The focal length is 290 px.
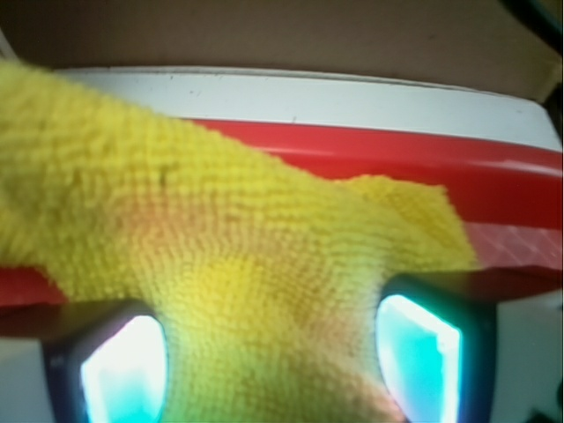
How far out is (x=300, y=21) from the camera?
10.4 centimetres

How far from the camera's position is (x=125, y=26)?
4.09 inches

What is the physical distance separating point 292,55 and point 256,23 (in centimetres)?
1.9

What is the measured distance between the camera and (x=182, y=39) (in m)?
0.109

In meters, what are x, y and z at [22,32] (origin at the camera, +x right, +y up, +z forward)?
(-0.097, 0.072, 0.100)

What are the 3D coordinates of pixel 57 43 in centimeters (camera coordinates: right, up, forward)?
(-8.4, 6.9, 10.7)

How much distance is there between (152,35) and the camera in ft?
0.351

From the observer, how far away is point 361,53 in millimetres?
113

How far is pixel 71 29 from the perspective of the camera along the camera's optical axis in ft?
0.337

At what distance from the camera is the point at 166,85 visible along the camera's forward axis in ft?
0.383

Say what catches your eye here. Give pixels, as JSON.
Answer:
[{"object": "cloth", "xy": [264, 256]}]

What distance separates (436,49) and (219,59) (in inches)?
3.43

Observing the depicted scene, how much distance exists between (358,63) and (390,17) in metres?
0.020

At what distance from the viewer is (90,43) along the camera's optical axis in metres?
0.108
